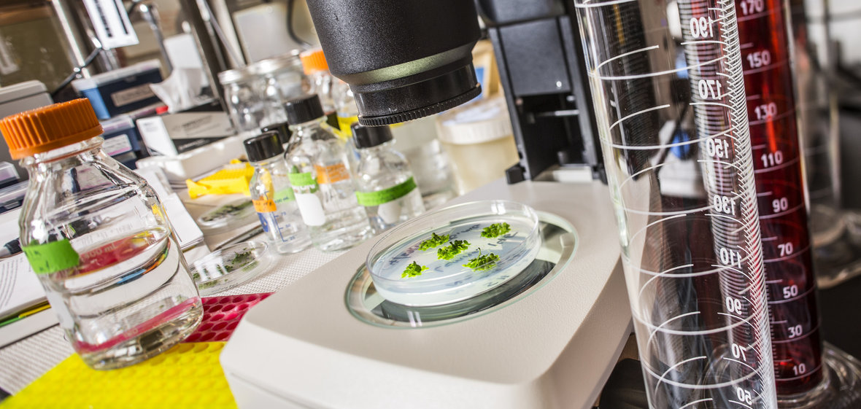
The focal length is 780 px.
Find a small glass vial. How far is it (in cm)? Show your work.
Location: (323, 179)
Endpoints: (299, 98), (344, 248)
Size in pixels = sqrt((344 - 299)^2 + (248 - 98)^2) = 157 px
Physical size ≈ 11.3 cm
Distance = focal length * physical size / size in pixels = 780 * 11.3 / 157 = 56.1 cm
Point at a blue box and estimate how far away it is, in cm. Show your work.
Location: (120, 89)
Endpoints: (82, 95), (161, 77)
Size in pixels = sqrt((161 - 82)^2 + (95 - 77)^2) = 81 px
Physical size ≈ 8.9 cm
Distance = focal length * physical size / size in pixels = 780 * 8.9 / 81 = 85.7 cm
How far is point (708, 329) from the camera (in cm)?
37.7
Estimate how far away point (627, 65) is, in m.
0.360
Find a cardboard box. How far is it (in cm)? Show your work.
Location: (184, 129)
Endpoints: (141, 137), (229, 122)
Size in pixels = sqrt((229 - 141)^2 + (137 - 122)^2) = 89 px
Physical size ≈ 9.2 cm
Distance = focal length * physical size / size in pixels = 780 * 9.2 / 89 = 80.6 cm
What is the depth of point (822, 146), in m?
0.952
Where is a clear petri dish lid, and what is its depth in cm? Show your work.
Location: (454, 252)
Endpoints: (372, 278), (537, 228)
Size in pixels = sqrt((537 - 372)^2 + (278 - 228)^2) = 172 px
Physical size ≈ 9.7 cm
Distance = focal length * physical size / size in pixels = 780 * 9.7 / 172 = 44.0 cm
